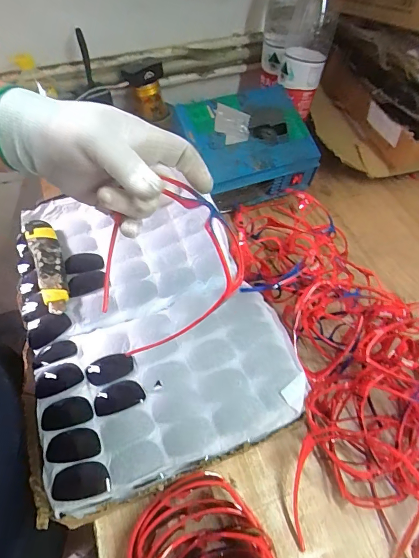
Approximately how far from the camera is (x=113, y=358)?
1.422ft

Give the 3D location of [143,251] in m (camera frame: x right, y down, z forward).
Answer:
(-0.094, -0.040, 0.516)

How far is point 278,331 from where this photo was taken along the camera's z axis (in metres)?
0.44

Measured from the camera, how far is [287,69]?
0.73 metres

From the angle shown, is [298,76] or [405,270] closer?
[405,270]

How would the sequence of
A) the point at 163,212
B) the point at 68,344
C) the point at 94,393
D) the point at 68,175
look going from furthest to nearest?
the point at 163,212 → the point at 68,344 → the point at 94,393 → the point at 68,175

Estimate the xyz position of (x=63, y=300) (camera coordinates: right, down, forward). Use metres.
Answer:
(-0.187, 0.027, 0.463)

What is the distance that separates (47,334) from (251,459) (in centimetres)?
31.5

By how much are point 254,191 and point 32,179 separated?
1.900ft

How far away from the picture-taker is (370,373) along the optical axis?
1.466 feet

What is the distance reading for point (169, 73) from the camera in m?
0.82

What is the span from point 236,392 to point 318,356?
0.20m

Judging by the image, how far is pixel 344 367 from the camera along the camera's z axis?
19.13 inches

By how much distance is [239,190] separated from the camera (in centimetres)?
65.9

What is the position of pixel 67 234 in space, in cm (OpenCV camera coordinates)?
(-20.9, -6.6, 53.3)

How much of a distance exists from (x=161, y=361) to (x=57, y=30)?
0.73 meters

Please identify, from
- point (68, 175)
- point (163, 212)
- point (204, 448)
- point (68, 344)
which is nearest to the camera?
point (68, 175)

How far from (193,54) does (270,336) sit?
671 millimetres

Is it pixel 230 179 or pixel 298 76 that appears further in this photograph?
pixel 298 76

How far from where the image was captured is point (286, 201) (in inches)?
28.81

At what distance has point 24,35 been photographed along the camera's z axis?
2.562 ft

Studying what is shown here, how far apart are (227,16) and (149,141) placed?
2.063 feet

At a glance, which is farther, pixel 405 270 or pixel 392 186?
pixel 392 186
